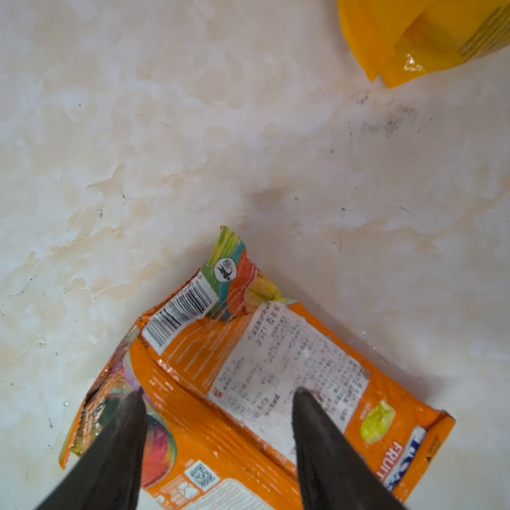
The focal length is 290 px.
[request] To line the yellow snack @ (439,39) up vertically with the orange-and-white snack @ (262,353) in the picture, must the yellow snack @ (439,39) slide to the left?
[a] yes [b] no
[reply] [a]
[request] Where, left or right, would the yellow snack @ (439,39) be in a left-right mirrored copy of the picture?
[a] right [b] left
[reply] [b]
